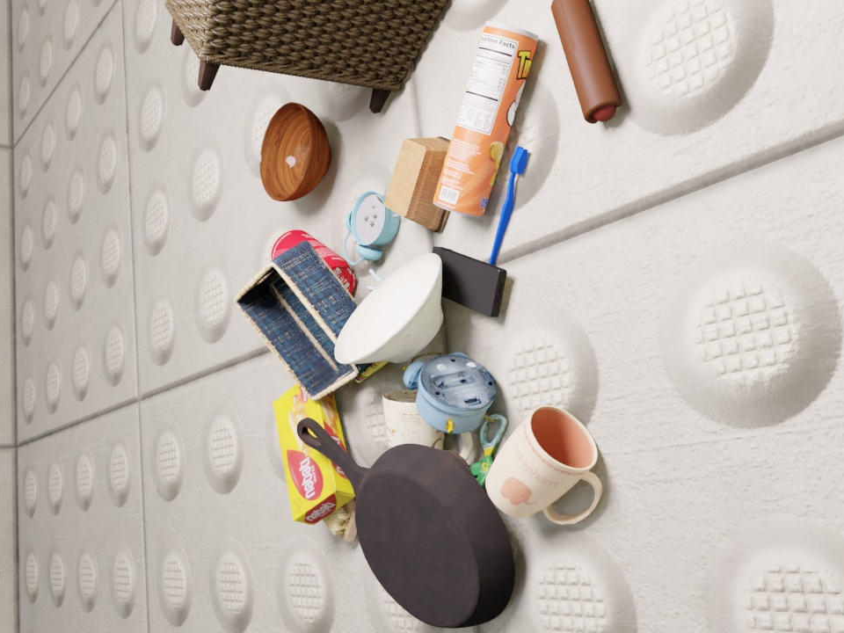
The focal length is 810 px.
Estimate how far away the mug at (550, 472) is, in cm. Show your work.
Endpoints: (550, 405), (551, 521)
Actual span ≈ 12.0 cm
Apparent span = √((551 − 550)² + (521 − 405)²) = 116 px
Distance = focal length × actual span / apparent span = 810 × 12.0 / 116 = 83.8 cm
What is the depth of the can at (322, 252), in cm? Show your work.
Endpoints: (273, 244), (356, 281)
Actual span ≈ 13.4 cm
Apparent span = √((356 − 273)² + (281 − 244)²) = 91 px
Distance = focal length × actual span / apparent span = 810 × 13.4 / 91 = 119.3 cm
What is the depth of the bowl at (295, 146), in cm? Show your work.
Endpoints: (293, 102), (293, 201)
Actual span ≈ 15.0 cm
Apparent span = 201 − 102 = 99 px
Distance = focal length × actual span / apparent span = 810 × 15.0 / 99 = 122.7 cm
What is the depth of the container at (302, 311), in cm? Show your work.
Endpoints: (265, 266), (355, 379)
Actual span ≈ 19.7 cm
Apparent span = √((355 − 265)² + (379 − 266)²) = 144 px
Distance = focal length × actual span / apparent span = 810 × 19.7 / 144 = 110.8 cm
